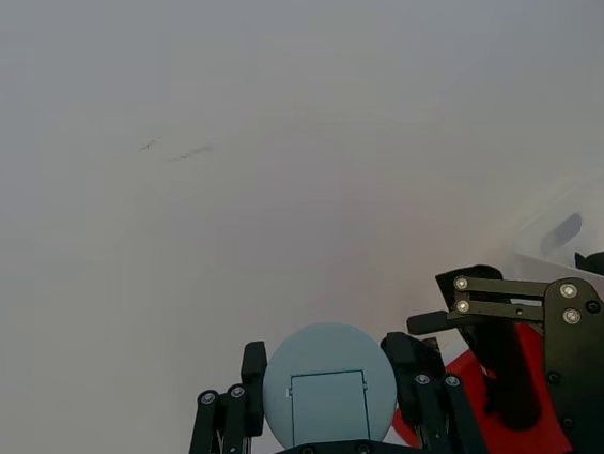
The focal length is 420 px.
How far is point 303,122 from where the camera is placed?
0.41m

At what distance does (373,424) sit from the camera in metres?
0.16

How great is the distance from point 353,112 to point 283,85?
0.08 m

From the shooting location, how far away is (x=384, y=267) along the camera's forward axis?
0.48 m

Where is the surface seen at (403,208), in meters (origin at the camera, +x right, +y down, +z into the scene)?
(0.114, -0.021, 0.469)

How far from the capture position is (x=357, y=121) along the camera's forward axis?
0.43 m

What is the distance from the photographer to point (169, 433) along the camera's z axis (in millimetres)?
422

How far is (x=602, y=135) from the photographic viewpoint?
22.39 inches

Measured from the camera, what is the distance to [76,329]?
36.9 cm

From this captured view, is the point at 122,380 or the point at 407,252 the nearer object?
the point at 122,380

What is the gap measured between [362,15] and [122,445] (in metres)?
0.48

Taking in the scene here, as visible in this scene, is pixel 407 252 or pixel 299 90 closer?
pixel 299 90

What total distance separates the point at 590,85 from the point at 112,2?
0.57 metres

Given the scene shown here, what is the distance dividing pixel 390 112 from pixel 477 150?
0.13 meters

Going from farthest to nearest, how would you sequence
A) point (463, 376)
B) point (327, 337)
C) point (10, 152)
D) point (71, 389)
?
point (463, 376)
point (71, 389)
point (10, 152)
point (327, 337)

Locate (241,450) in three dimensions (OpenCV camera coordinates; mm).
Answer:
(-21, 76, 145)

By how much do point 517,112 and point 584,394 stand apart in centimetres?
43.3

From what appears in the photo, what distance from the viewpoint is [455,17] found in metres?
0.44

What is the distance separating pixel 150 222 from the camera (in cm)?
37.3

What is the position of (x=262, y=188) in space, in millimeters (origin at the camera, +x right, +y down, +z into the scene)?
(-38, -36, 404)

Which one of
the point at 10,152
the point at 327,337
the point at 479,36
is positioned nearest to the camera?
the point at 327,337

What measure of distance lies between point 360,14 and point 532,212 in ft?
1.13

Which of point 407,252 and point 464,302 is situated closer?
point 464,302
